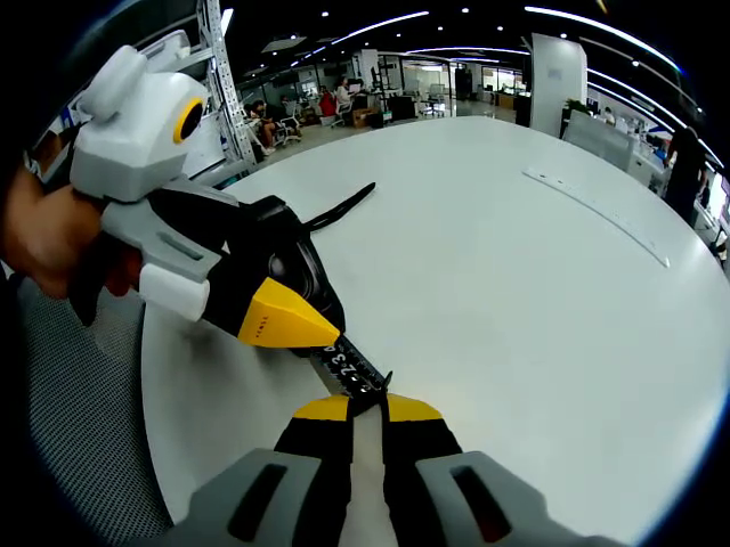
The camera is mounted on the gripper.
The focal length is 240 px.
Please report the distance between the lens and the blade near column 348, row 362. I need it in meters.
Estimated at 0.130 meters.
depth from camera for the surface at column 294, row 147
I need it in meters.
Estimated at 3.405 meters.
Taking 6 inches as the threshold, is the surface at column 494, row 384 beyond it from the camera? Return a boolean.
False
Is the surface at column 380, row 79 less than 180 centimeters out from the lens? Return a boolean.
False
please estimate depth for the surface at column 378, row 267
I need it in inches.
I'd say 7.8 inches.
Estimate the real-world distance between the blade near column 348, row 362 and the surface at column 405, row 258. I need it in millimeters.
Around 105 millimeters.
